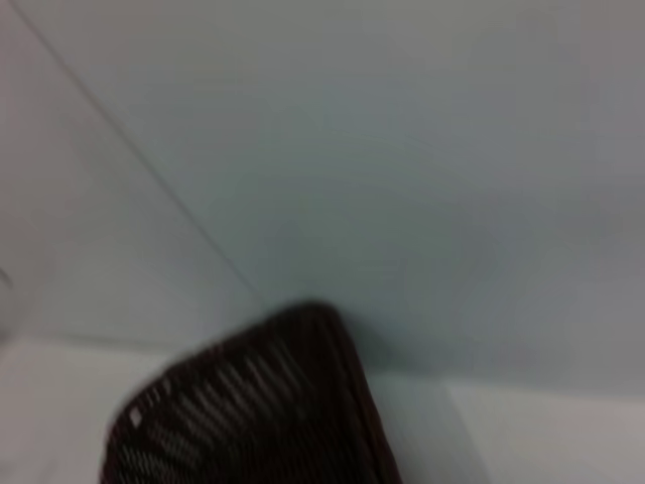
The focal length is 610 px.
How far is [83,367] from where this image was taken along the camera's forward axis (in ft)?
2.416

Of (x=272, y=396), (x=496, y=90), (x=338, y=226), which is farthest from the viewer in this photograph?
(x=272, y=396)

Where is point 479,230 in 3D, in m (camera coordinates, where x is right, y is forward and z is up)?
(0.084, 0.343, 0.007)

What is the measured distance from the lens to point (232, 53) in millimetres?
309

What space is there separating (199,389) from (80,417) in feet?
0.739

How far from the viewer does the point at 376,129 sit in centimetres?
31.2

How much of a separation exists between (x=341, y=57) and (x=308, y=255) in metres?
0.166

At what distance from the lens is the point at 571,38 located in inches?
9.63

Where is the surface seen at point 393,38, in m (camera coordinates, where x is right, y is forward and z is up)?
(0.028, 0.271, 0.090)

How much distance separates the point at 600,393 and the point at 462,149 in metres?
0.228

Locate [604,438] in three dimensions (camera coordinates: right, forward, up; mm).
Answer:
(183, 410, -130)

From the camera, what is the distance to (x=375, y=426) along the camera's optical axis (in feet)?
1.272

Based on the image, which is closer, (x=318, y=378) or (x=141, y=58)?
(x=141, y=58)

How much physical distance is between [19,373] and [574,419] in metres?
0.682

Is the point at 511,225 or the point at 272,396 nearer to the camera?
the point at 511,225

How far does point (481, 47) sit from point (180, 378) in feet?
1.223

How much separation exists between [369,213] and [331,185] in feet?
0.095

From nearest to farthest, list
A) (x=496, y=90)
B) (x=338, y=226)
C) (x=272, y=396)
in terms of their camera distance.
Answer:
1. (x=496, y=90)
2. (x=338, y=226)
3. (x=272, y=396)

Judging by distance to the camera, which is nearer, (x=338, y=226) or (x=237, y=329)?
(x=338, y=226)

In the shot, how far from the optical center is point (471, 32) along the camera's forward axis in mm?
257

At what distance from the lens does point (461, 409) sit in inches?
18.62

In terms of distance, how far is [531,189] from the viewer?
0.307 m

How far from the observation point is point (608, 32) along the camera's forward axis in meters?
0.238
